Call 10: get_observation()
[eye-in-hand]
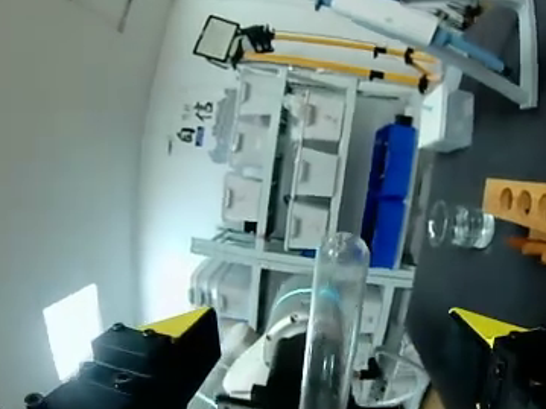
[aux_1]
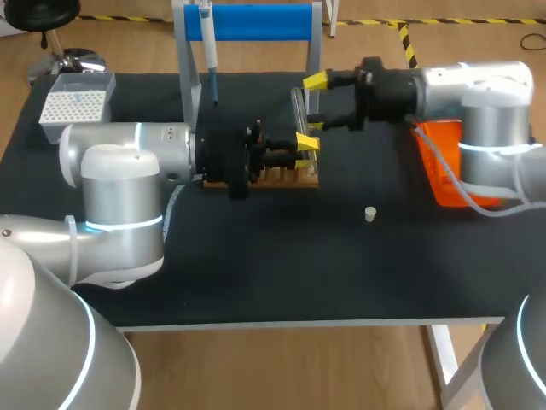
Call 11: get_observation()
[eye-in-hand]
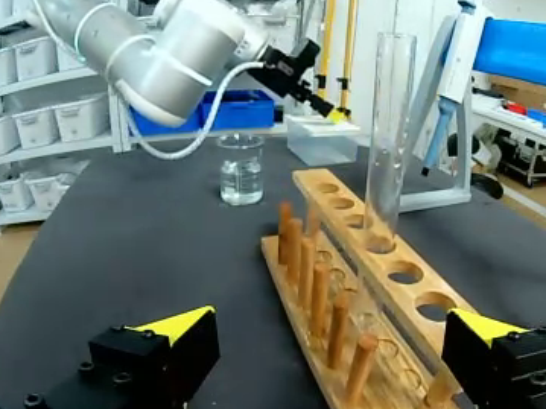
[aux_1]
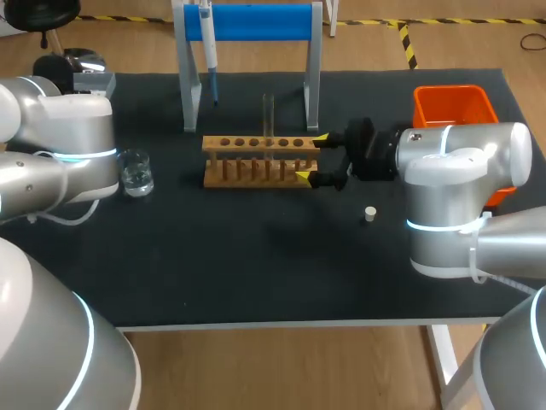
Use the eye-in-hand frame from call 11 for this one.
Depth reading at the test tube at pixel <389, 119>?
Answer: approx. 0.16 meters
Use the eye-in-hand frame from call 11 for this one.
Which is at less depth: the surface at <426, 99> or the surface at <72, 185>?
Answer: the surface at <426, 99>
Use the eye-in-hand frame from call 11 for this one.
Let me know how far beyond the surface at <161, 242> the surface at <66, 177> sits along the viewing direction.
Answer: approx. 1.37 meters
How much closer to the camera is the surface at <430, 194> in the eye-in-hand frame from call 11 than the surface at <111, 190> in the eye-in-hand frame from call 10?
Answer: 1.93 meters
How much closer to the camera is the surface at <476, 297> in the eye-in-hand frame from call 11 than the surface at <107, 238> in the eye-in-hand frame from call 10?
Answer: 2.11 meters
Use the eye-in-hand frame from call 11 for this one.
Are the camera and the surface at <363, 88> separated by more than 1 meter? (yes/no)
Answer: yes
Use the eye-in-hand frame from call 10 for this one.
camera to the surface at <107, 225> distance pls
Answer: approx. 2.35 meters
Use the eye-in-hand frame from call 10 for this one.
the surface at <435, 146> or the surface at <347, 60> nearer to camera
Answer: the surface at <435, 146>
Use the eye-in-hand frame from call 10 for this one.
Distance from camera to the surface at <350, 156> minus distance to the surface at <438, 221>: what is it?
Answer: approx. 1.91 meters
